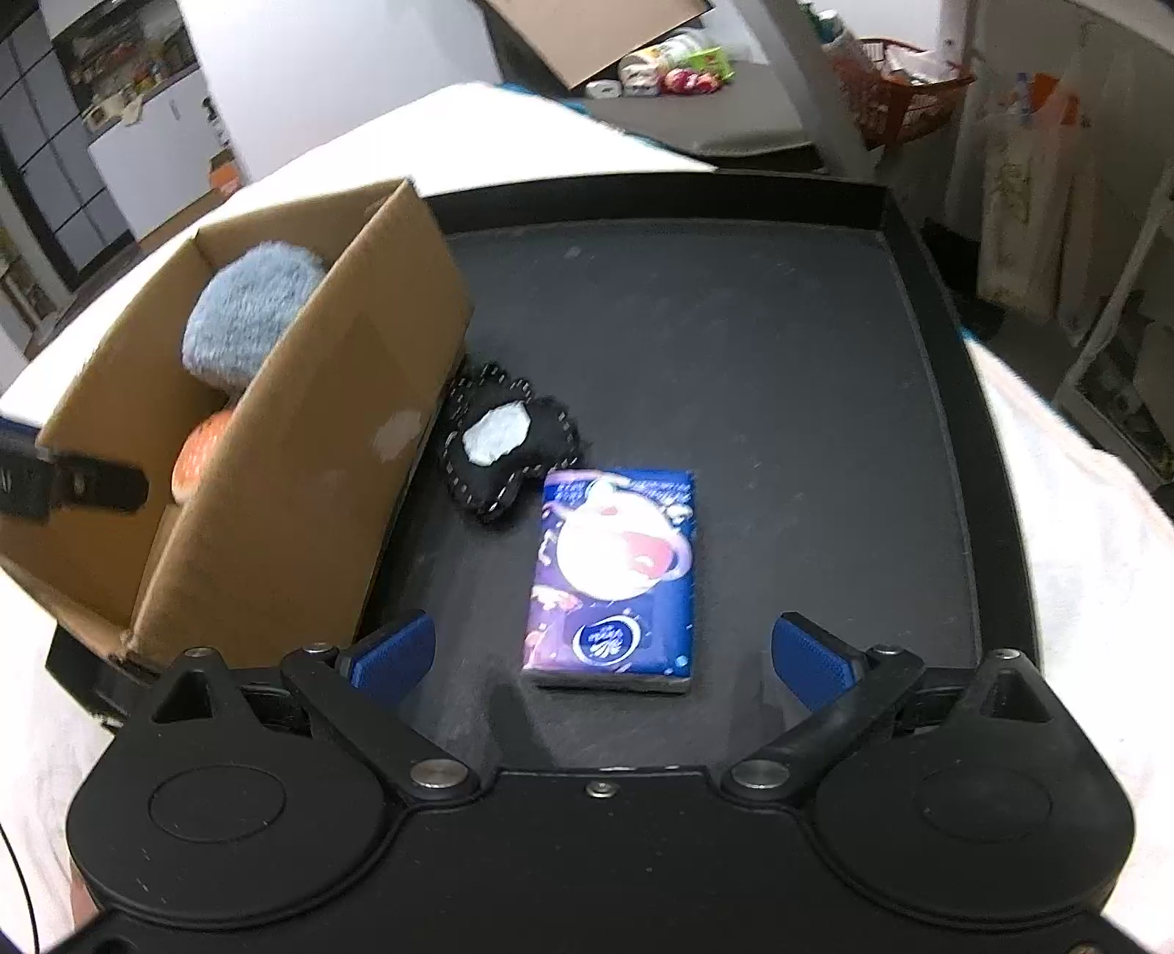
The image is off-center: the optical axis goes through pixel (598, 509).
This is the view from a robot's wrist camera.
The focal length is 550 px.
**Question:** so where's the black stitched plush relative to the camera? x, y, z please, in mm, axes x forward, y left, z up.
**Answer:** (208, 37, 19)

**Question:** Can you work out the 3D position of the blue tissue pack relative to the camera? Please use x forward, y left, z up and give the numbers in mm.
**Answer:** (168, -3, -28)

